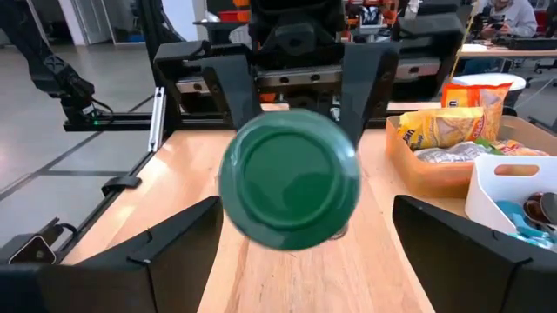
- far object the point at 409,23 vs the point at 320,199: point at 409,23
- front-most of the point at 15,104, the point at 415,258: point at 415,258
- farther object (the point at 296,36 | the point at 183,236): point at 296,36
